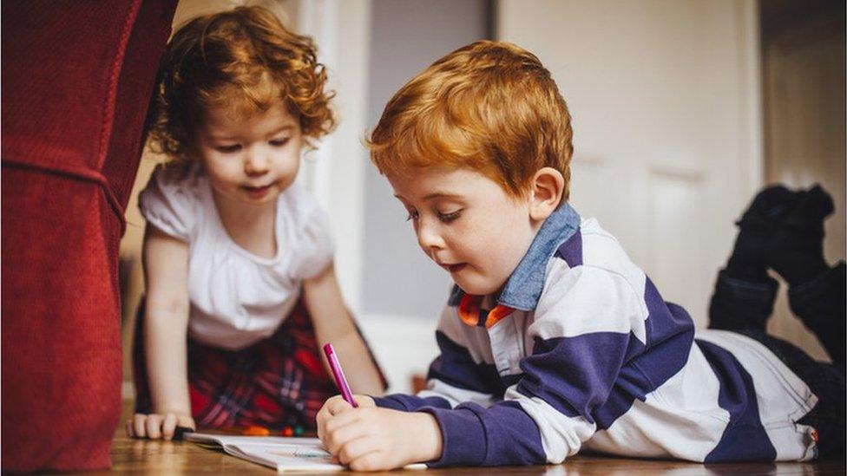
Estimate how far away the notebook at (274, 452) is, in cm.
77.6
